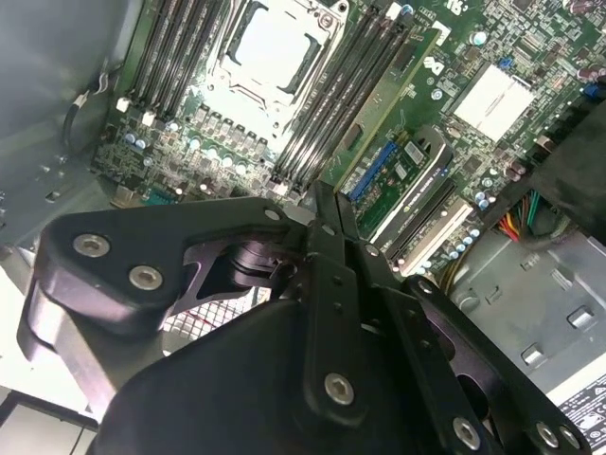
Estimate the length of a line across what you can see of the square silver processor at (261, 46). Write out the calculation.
Physical size ≈ 7.5 cm
Edge pixels: (225, 27), (319, 77)
Size in pixels = √((319 − 225)² + (77 − 27)²) = 106 px
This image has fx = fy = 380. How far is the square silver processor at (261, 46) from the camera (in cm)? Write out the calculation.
Depth = focal length × physical size ÷ size in pixels = 380 × 7.5 ÷ 106 = 26.9 cm
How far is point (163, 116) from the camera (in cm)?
28.5
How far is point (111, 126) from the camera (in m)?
0.300
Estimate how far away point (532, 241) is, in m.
0.271
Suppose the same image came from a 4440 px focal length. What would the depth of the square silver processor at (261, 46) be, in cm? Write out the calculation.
Depth = focal length × physical size ÷ size in pixels = 4440 × 7.5 ÷ 106 = 314.2 cm
